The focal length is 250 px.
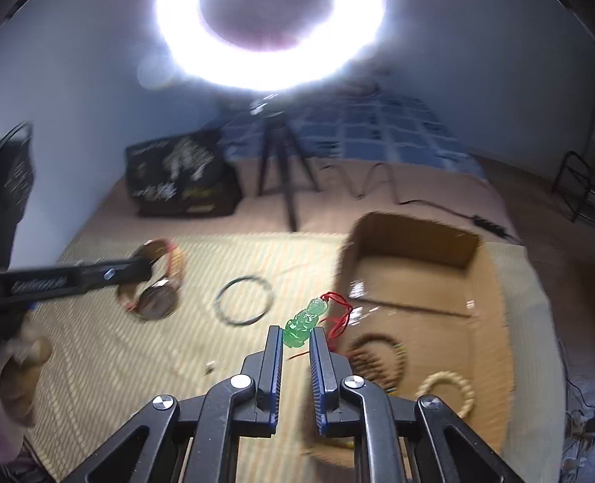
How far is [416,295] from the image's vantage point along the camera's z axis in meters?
0.268

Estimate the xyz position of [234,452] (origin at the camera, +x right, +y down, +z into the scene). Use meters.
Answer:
(-0.017, 0.058, 0.050)

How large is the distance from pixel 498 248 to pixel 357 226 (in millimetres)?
255

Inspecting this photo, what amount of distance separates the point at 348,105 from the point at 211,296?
1.006 m

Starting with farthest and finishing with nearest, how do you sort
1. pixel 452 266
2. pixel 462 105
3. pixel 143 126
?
pixel 462 105
pixel 143 126
pixel 452 266

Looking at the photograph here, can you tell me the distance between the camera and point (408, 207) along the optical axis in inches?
16.00

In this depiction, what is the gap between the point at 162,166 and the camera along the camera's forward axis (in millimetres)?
398

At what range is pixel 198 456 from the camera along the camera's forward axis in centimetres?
4.0

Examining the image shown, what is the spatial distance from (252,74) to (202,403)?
33.6 cm

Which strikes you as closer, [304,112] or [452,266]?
[452,266]

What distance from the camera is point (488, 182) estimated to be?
476 millimetres

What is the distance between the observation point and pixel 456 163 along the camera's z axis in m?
0.556

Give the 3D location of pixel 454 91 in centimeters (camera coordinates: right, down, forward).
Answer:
(95.8, -95.5, 112.5)

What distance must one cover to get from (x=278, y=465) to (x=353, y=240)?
0.251 m

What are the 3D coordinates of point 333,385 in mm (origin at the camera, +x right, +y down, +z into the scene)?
(12, 48, 74)

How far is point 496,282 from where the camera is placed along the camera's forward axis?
0.205 metres

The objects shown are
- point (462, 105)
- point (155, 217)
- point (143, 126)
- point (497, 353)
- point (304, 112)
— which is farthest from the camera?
point (462, 105)

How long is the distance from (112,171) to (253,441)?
76.2cm

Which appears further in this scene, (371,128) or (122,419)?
(371,128)

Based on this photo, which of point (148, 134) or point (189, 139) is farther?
point (148, 134)

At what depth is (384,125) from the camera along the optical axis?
0.780m

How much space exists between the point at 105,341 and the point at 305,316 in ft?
1.027

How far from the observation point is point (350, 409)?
2.64 inches
